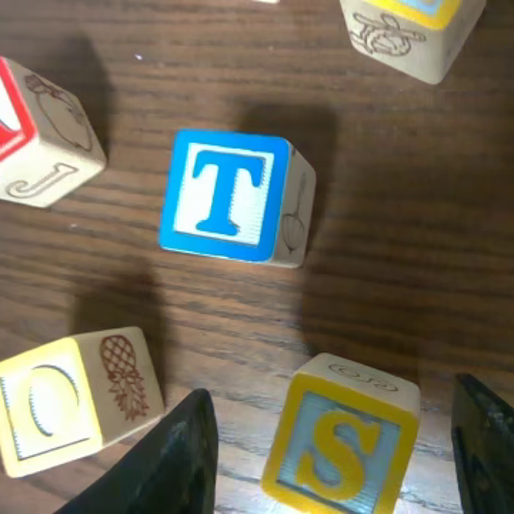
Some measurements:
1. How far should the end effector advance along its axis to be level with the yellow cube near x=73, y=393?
2 cm
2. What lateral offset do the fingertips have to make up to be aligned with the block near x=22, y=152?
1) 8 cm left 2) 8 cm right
1
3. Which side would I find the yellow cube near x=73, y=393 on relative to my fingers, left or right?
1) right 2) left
2
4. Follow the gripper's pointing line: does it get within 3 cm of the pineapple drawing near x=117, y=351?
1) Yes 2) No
2
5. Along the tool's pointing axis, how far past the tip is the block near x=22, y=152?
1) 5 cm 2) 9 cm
1
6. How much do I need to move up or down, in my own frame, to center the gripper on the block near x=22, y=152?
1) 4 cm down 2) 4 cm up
2
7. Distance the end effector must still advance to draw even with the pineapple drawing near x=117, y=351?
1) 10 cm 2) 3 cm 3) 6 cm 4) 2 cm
2
